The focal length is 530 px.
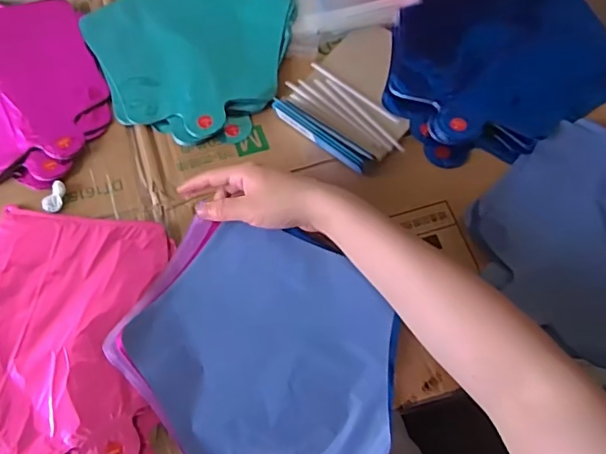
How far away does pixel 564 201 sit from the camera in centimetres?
55.8

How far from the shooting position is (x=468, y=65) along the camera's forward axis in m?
0.603

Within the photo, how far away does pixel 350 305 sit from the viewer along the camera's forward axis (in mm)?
487

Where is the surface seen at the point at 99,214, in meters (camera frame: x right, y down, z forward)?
(-0.207, -0.012, 0.517)

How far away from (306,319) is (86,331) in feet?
0.661

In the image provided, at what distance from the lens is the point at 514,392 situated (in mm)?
378

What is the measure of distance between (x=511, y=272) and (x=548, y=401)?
172 millimetres

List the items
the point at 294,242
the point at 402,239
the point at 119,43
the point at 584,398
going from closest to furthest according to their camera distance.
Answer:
the point at 584,398 < the point at 402,239 < the point at 294,242 < the point at 119,43

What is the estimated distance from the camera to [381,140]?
0.564 m

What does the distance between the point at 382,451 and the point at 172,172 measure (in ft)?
1.091

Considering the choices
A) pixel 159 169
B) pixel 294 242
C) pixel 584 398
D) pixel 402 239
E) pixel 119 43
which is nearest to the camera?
pixel 584 398

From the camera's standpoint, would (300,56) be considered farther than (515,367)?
Yes

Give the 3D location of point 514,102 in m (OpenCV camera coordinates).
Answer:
(0.211, -0.125, 0.593)

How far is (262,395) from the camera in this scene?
0.458 meters

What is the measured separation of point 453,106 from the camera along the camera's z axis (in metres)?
0.578

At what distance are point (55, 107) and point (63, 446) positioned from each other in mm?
356

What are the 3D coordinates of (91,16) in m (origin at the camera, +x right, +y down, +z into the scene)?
(-0.253, -0.249, 0.622)

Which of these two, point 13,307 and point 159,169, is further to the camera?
point 159,169

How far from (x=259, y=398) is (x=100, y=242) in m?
0.212

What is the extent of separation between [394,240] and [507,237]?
16.0 centimetres

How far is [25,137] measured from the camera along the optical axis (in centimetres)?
53.5

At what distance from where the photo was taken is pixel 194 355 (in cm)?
45.8

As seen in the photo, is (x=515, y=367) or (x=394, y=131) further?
(x=394, y=131)
